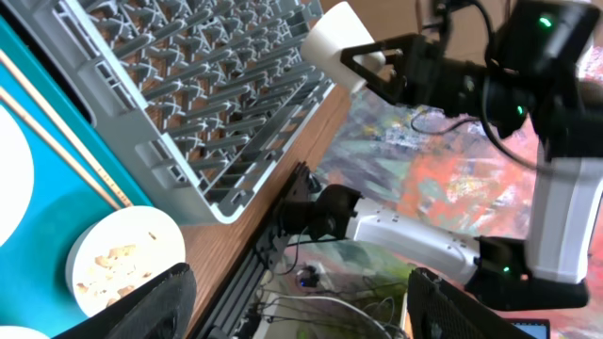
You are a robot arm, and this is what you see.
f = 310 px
please estimate depth for the spot at pixel <202, 148>
[A] 458 mm
[B] 907 mm
[C] 1794 mm

A

How much distance separates the camera from the spot at pixel <247, 150>?
[A] 1371 mm
[B] 840 mm
[C] 515 mm

C

I'm trying to figure out if the spot at pixel <524, 184> or the spot at pixel <169, 107> is closer to the camera. Which?
[A] the spot at pixel <524, 184>
[B] the spot at pixel <169, 107>

B

Compute the norm of the vector from the spot at pixel <28, 83> to the spot at pixel <247, 150>.
[A] 286 mm
[B] 76 mm
[C] 148 mm
[D] 39 mm

A

Tell me how far into the scene the spot at pixel <47, 164> sits, measured from the camera.
[A] 155 mm
[B] 299 mm

B

Camera distance of the spot at pixel <328, 323>?
[A] 1570 mm
[B] 765 mm
[C] 1096 mm

A

Camera distance of the spot at pixel <28, 83>?
[A] 471 mm
[B] 288 mm
[C] 768 mm

B

